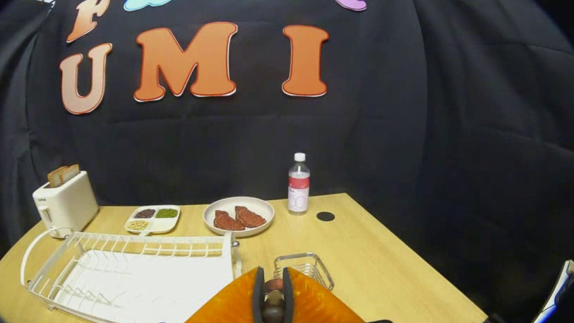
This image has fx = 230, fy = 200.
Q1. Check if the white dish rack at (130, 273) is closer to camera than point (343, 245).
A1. yes

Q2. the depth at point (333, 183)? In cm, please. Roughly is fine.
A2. 82

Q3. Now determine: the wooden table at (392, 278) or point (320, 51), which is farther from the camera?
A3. point (320, 51)

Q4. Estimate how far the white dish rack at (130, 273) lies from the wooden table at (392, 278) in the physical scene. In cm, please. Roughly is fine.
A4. 50

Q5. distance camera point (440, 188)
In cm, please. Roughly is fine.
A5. 73

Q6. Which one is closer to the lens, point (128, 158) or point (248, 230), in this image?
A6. point (248, 230)

